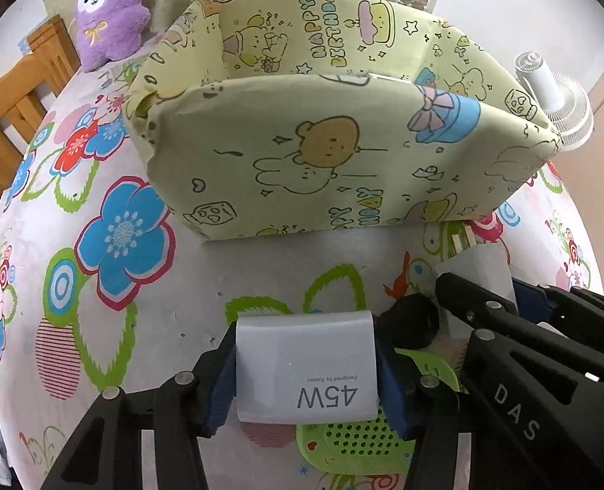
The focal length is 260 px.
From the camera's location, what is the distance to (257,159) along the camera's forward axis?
81 millimetres

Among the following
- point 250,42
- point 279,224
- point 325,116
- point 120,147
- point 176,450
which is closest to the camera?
point 176,450

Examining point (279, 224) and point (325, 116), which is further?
point (279, 224)

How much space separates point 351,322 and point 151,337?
109mm

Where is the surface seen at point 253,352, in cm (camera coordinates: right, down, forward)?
(-1.9, 4.2, 9.5)

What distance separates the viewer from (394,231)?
0.514 feet

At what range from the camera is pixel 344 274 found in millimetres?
144

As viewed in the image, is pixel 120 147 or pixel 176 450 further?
pixel 120 147

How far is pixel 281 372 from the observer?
0.091 meters

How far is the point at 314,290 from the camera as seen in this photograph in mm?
139

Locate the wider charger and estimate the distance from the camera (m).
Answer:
(306, 372), 0.090 m

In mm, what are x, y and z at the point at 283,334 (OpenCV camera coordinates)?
(-7, 35, 97)

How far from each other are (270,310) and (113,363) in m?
0.103

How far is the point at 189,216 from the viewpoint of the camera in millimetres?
108

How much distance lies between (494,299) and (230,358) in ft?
0.373

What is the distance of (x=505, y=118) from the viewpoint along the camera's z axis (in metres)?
0.068

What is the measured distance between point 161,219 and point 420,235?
0.550 ft

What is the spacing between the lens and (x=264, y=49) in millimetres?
160
